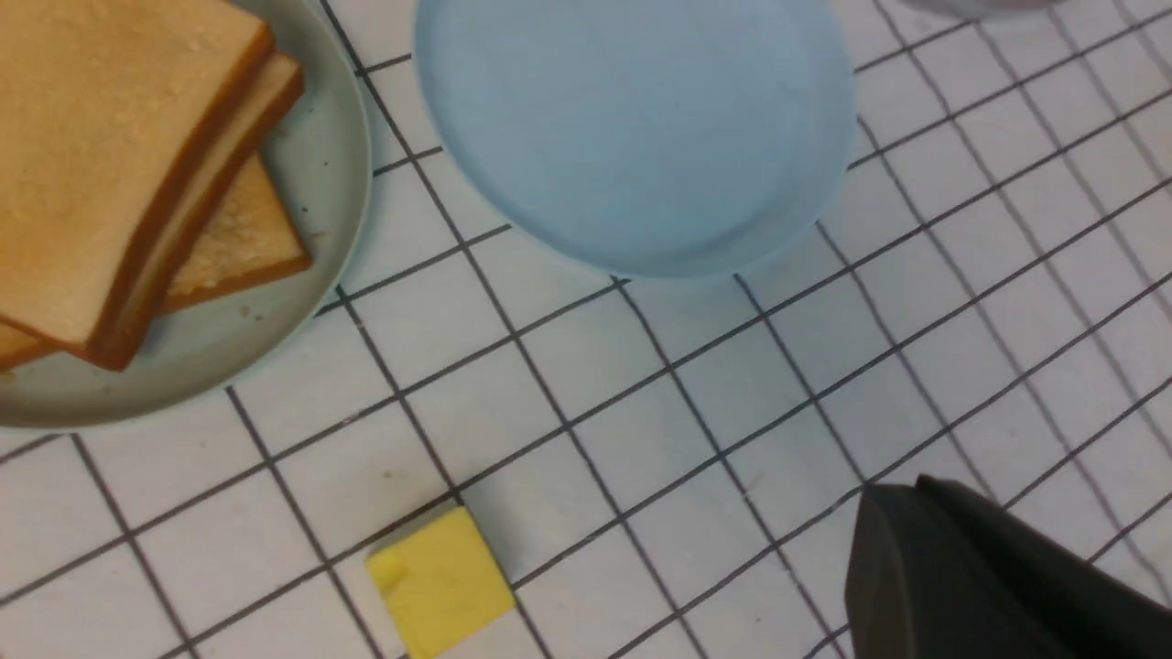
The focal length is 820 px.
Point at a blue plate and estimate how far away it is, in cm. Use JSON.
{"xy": [632, 128], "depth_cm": 34.8}
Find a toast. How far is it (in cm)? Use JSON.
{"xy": [101, 156], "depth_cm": 23.9}
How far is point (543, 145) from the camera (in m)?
0.335
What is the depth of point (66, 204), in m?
0.234
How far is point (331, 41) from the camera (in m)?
0.306
